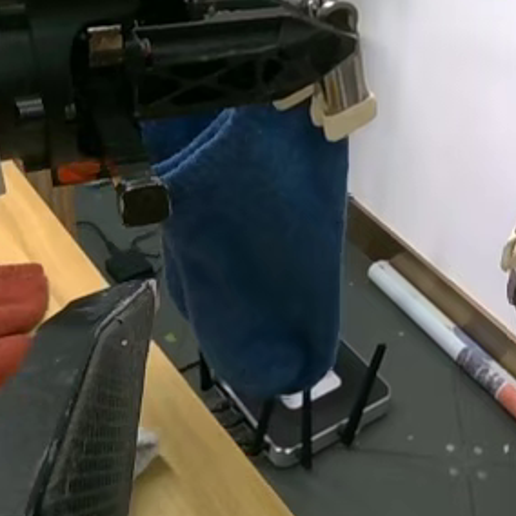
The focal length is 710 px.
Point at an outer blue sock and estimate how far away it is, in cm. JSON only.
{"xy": [257, 178], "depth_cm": 28.1}
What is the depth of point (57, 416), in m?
0.069
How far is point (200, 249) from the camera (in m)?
0.310
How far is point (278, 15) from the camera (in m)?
0.214
